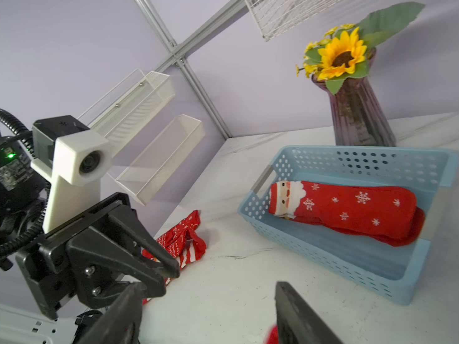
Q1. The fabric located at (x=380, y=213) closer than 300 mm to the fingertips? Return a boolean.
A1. False

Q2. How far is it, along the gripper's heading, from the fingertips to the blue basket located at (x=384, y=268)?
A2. 16.5 cm

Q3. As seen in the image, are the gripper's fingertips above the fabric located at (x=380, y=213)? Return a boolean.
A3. False

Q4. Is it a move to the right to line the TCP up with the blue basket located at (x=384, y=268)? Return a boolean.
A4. True

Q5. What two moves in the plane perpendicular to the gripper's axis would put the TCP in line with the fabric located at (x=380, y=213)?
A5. 29.0 cm to the right, then 12.2 cm down

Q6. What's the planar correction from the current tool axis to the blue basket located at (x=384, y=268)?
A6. 27.0 cm to the right, then 17.2 cm down

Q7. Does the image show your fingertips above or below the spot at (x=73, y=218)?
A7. Below

